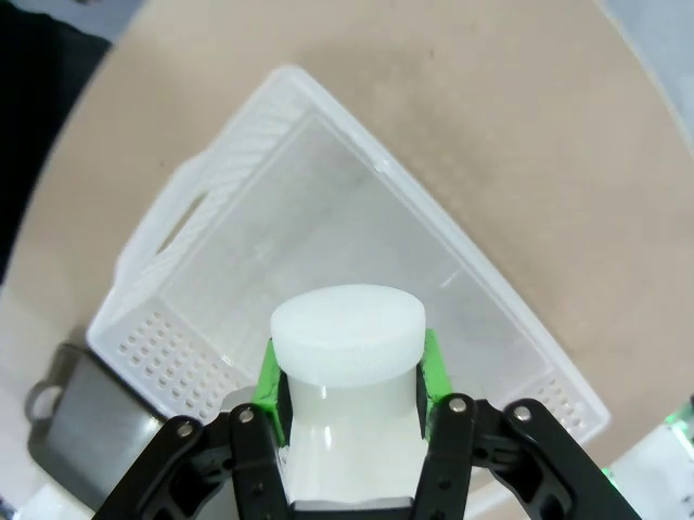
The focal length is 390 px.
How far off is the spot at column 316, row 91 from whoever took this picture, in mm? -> 159 millimeters.
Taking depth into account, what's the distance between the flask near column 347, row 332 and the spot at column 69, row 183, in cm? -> ~28 centimeters
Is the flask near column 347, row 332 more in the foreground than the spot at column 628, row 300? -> yes
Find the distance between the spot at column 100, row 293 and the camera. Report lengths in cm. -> About 29 centimeters from the camera.
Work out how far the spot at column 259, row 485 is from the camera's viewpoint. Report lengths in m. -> Roughly 0.08 meters.
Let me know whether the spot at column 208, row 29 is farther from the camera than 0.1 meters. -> yes
